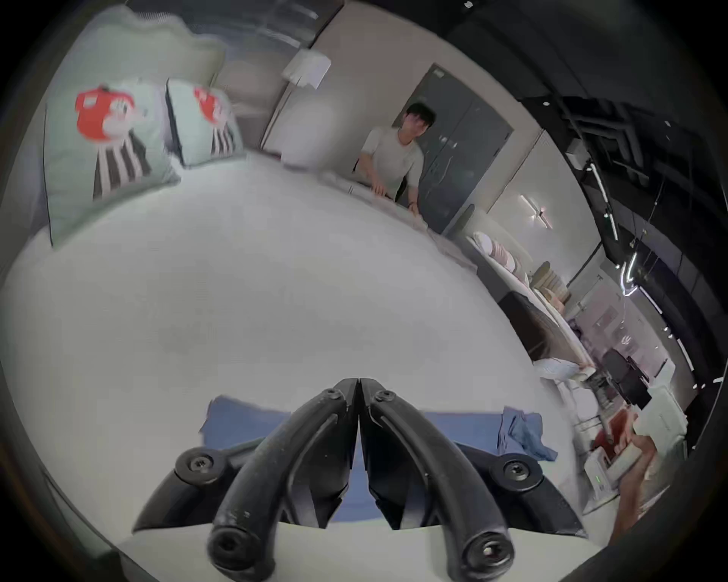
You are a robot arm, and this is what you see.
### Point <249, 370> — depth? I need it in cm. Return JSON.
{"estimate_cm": 22.0}

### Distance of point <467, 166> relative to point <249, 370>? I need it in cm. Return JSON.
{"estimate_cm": 320.0}

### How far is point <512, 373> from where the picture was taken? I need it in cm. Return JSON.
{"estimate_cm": 53.1}

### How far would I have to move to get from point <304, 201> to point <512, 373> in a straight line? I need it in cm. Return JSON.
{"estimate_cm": 88.4}

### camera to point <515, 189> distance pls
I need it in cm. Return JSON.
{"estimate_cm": 252.8}

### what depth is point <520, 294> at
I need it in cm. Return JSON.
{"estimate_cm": 173.9}

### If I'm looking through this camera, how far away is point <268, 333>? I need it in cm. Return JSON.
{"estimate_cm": 27.1}

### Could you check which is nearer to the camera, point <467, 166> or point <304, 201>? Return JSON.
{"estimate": "point <304, 201>"}

